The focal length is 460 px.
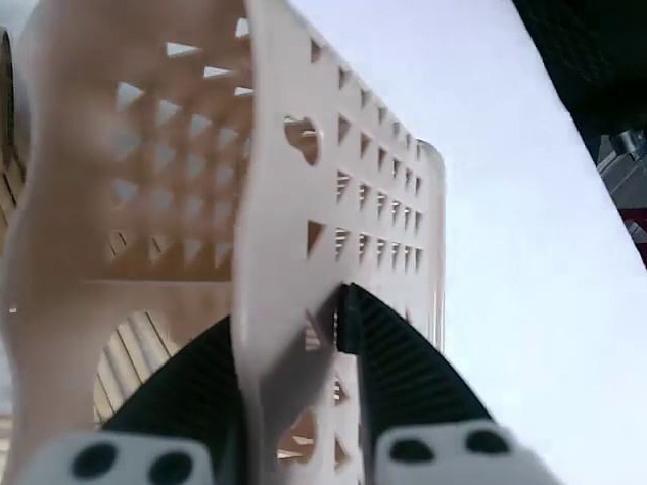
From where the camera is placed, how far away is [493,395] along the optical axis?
303 mm

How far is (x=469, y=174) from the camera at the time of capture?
0.310 m

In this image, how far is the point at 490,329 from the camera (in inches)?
12.06

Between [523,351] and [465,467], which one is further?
[523,351]

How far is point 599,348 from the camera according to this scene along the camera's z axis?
34.6cm

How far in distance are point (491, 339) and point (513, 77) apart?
0.185 metres

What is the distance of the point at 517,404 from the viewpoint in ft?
1.020

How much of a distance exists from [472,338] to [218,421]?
0.245 m

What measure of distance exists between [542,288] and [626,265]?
0.091 m

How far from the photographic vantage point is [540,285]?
327 millimetres

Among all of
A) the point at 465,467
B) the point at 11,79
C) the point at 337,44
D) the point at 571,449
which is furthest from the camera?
the point at 571,449

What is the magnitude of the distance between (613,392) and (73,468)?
1.257 feet

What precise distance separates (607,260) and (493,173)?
0.123 meters

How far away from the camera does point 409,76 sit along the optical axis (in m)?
0.296

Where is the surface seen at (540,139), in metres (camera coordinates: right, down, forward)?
(0.156, -0.075, 0.338)

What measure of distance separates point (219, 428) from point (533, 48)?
14.12 inches

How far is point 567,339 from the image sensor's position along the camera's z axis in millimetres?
334

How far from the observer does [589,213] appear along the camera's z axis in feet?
1.155

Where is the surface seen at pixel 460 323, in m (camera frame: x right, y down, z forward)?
(0.087, 0.051, 0.297)

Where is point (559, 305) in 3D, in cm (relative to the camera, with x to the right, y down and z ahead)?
(16.7, 4.5, 33.3)

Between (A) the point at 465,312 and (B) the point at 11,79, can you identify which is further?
(A) the point at 465,312

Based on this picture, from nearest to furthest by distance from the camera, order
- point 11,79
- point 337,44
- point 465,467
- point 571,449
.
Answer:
point 465,467
point 11,79
point 337,44
point 571,449

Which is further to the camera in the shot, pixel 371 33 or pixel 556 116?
pixel 556 116
